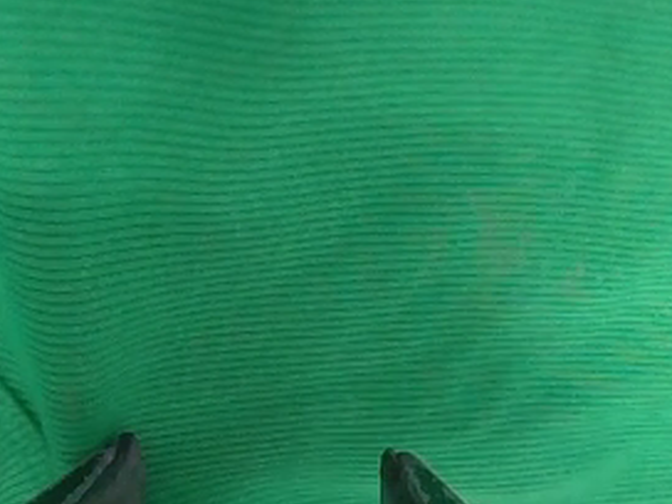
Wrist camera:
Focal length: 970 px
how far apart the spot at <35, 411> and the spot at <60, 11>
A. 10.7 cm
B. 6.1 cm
B. 6.1 cm
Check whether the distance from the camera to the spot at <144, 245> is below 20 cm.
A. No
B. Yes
B. Yes
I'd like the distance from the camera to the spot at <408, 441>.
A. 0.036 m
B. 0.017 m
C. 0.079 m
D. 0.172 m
D. 0.172 m
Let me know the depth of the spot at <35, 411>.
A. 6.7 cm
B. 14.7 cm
B. 14.7 cm
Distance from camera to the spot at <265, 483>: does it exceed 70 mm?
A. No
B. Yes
B. Yes
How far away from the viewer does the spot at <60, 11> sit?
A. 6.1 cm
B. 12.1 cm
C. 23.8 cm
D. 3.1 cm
B. 12.1 cm
